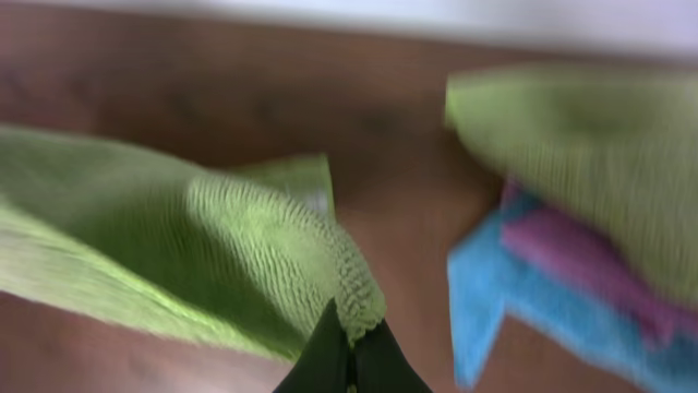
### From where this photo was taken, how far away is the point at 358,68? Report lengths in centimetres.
I'd say 33.3 cm.

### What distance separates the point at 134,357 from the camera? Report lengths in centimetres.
Maybe 28.8 cm.

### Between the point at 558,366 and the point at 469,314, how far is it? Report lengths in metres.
Close to 0.076 m.

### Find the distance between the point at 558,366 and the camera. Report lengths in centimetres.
The camera is 26.0 cm from the point at 558,366.

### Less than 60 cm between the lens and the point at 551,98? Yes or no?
Yes.

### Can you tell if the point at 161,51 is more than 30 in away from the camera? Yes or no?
No.

